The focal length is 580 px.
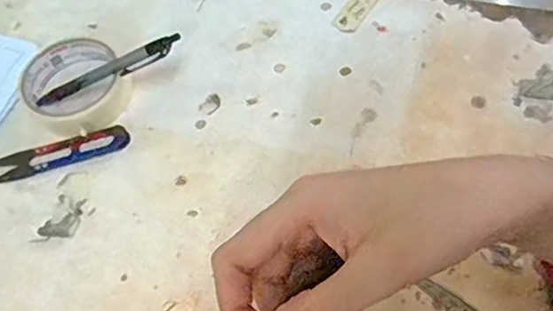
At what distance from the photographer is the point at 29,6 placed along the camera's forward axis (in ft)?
1.930

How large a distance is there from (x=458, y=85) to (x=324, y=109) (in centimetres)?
11.2

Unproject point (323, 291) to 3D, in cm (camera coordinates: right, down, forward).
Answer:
(1.8, 5.3, 22.3)

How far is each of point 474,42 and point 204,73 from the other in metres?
0.232

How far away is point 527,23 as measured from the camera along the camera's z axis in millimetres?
492

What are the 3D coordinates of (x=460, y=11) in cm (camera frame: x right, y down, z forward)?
(16.1, -12.5, 50.9)

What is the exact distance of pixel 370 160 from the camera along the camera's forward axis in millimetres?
453

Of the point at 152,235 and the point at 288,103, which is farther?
the point at 288,103

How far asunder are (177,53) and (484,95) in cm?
26.6

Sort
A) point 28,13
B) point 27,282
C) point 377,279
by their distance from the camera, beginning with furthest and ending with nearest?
point 28,13 → point 27,282 → point 377,279

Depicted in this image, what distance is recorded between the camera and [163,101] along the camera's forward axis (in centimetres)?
50.4

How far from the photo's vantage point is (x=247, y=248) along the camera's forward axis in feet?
0.769

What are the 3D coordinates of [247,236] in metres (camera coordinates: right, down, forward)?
(-0.011, 0.033, 0.235)

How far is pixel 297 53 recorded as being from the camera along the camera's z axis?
0.514 metres

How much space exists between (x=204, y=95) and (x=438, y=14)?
0.708 ft

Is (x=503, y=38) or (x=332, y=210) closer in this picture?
(x=332, y=210)

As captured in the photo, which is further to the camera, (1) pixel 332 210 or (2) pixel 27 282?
(2) pixel 27 282

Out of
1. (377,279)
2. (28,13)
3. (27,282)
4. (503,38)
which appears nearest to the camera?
(377,279)

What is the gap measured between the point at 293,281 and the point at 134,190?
24.4 cm

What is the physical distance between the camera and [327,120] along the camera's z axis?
47.5 cm

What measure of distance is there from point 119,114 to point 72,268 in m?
0.132

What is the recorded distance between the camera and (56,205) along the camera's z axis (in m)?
0.467

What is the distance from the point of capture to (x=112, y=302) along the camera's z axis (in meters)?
0.424
